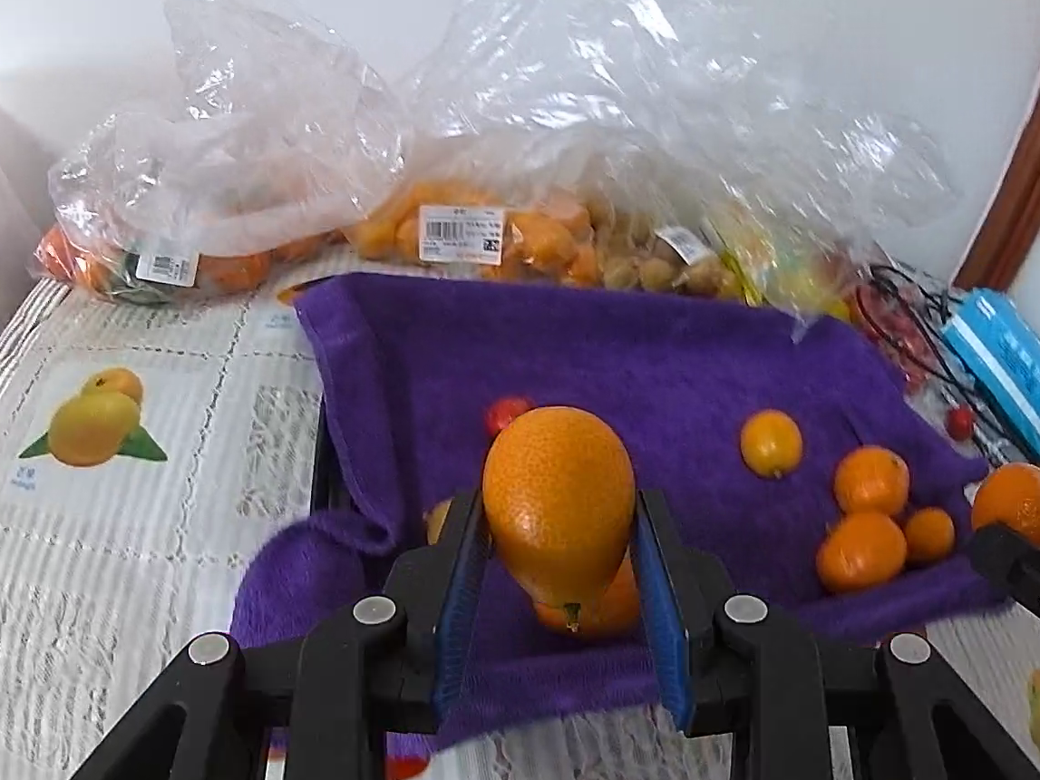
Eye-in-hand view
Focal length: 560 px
<question>What depth does the camera see the small orange at pixel <871, 479> at? A rough figure will do.</question>
<answer>249 millimetres.</answer>
<question>10 millimetres wide hole, the large orange at pixel <558, 492> pass or not</question>
<answer>No.</answer>
<question>The blue pack at pixel <986, 332> or the purple towel at pixel <418, 356>: which one is nearer the camera?</question>
<answer>The purple towel.</answer>
<question>Please compute the straight-line distance between the purple towel at pixel <418, 356> and the small orange at pixel <871, 479>. A rough figure will do.</question>
<answer>244 millimetres.</answer>
<question>Depth to the large orange at pixel <558, 492>, please. A rough figure will do.</question>
<answer>104 millimetres.</answer>
